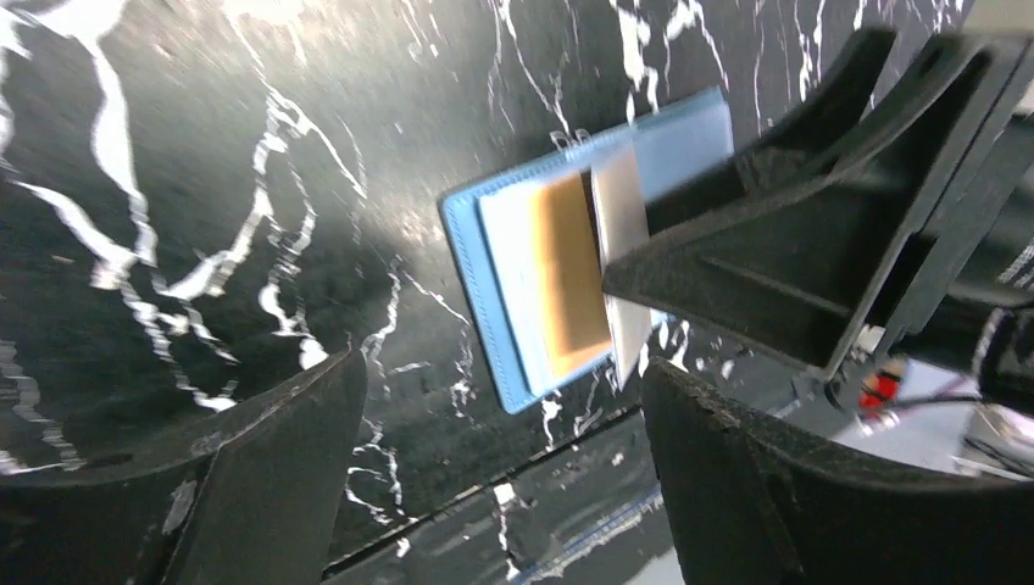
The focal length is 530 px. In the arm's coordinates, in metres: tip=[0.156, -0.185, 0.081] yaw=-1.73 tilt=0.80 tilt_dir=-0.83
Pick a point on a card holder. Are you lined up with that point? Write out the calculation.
Card holder: pixel (679, 139)
Where the gripper would land, going straight down: (408, 303)
Gap right in the picture ≈ 0.138 m
Gap up in the picture ≈ 0.062 m
Picture right, in the arm's axes = (cos(yaw), sin(yaw)) = (cos(-1.73), sin(-1.73)) = (-0.159, -0.987)
Picture up, in the arm's axes = (-sin(yaw), cos(yaw)) = (0.987, -0.159)
Move = gap right × picture right + gap up × picture up = 0.138 × (-0.159, -0.987) + 0.062 × (0.987, -0.159) = (0.039, -0.146) m
New position = tip + move = (0.156, -0.185) + (0.039, -0.146) = (0.195, -0.331) m
Distance to move = √(0.039² + (-0.146)²) = 0.151 m
Lined up (within 0.02 m)? 0.151 ≥ 0.02, so no
